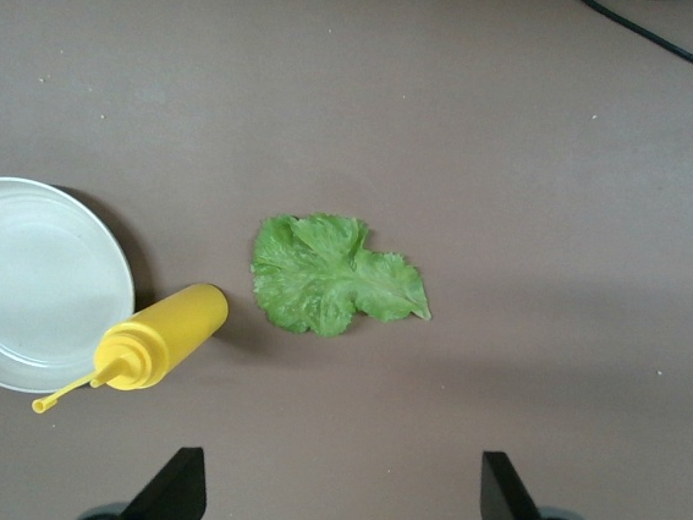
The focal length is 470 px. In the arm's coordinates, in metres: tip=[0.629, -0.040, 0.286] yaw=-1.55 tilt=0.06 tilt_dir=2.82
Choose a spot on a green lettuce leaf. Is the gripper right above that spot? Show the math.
Green lettuce leaf: pixel (317, 275)
Spot straight below the gripper: (369, 305)
Offset right in the image ≈ -0.046 m
Offset up in the image ≈ 0.026 m
Image right, in the arm's axes = (cos(yaw), sin(yaw)) = (cos(-1.55), sin(-1.55)) = (0.021, -1.000)
Image up, in the arm's axes = (-sin(yaw), cos(yaw)) = (1.000, 0.021)
Move = offset right × image right + offset up × image up = -0.046 × (0.021, -1.000) + 0.026 × (1.000, 0.021) = (0.025, 0.047) m
New position = tip + move = (0.629, -0.040) + (0.025, 0.047) = (0.654, 0.007) m
Distance to move = √(0.025² + 0.047²) = 0.053 m
Lined up (within 0.02 m)? 0.053 ≥ 0.02, so no
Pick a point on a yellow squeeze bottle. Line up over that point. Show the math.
Yellow squeeze bottle: pixel (143, 348)
Spot straight below the gripper: (369, 305)
Offset right in the image ≈ -0.141 m
Offset up in the image ≈ 0.000 m
Image right, in the arm's axes = (cos(yaw), sin(yaw)) = (cos(-1.55), sin(-1.55)) = (0.021, -1.000)
Image up, in the arm's axes = (-sin(yaw), cos(yaw)) = (1.000, 0.021)
Move = offset right × image right + offset up × image up = -0.141 × (0.021, -1.000) + 0.000 × (1.000, 0.021) = (-0.003, 0.141) m
New position = tip + move = (0.629, -0.040) + (-0.003, 0.141) = (0.626, 0.101) m
Distance to move = √((-0.003)² + 0.141²) = 0.141 m
Lined up to begin with (within 0.02 m)? 0.141 ≥ 0.02, so no
